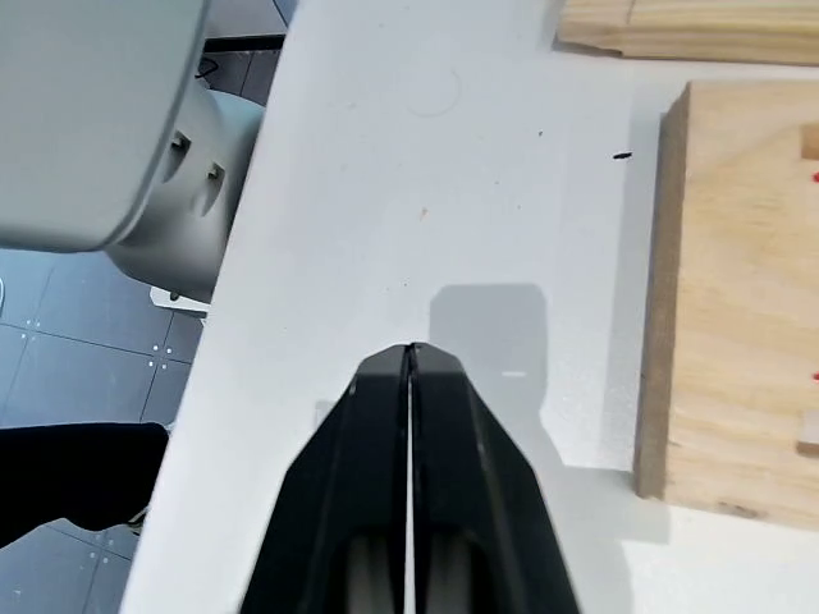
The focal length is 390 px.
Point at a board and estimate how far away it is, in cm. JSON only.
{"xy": [730, 390], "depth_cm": 11.0}
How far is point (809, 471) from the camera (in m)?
0.10
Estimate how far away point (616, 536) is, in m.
0.13
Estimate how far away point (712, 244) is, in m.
0.12
